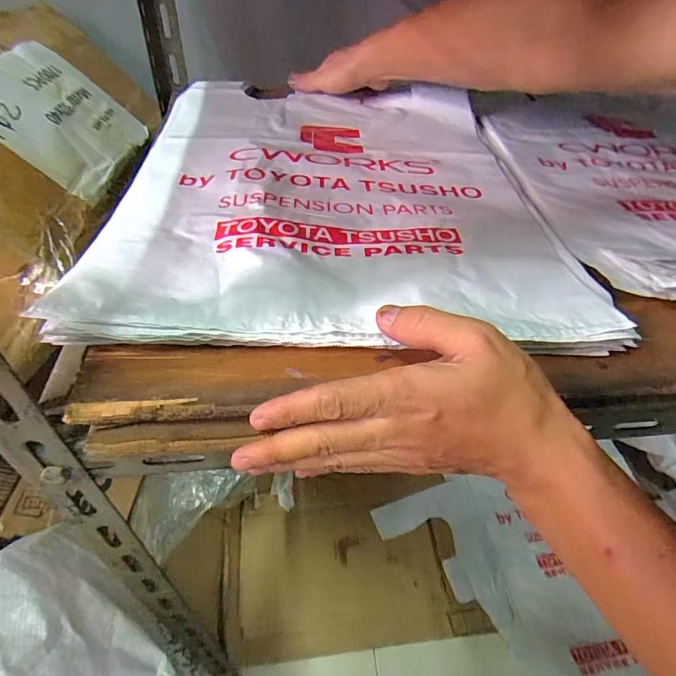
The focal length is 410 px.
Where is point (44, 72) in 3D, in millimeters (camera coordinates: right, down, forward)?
(-313, -283, 442)

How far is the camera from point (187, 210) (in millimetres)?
334

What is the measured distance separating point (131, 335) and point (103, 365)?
0.023 meters

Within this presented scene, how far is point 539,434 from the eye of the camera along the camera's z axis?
0.197 metres

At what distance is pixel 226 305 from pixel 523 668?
33.69 inches

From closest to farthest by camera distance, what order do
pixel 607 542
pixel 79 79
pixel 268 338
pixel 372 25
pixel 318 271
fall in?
pixel 607 542, pixel 268 338, pixel 318 271, pixel 79 79, pixel 372 25

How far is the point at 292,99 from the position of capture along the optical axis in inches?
20.92

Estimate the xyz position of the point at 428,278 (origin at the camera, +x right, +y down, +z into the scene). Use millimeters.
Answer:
(61, -40, 279)

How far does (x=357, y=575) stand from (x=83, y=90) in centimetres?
86.9

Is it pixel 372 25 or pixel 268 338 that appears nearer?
pixel 268 338

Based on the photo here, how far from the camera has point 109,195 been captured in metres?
0.426

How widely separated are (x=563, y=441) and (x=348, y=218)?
230 millimetres

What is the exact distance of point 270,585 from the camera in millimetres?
766

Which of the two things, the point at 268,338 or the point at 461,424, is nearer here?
the point at 461,424

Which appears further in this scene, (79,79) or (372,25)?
(372,25)

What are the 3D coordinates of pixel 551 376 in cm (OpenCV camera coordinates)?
(13.2, 2.4, 25.6)

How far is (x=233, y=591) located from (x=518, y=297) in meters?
0.747

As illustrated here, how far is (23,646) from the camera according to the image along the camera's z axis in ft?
0.912

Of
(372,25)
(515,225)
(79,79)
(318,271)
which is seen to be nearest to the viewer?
(318,271)

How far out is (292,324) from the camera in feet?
0.786

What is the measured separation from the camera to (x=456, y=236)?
1.052ft

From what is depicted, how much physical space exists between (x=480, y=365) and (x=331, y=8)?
76.4 centimetres

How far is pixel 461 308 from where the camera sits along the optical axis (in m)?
0.263
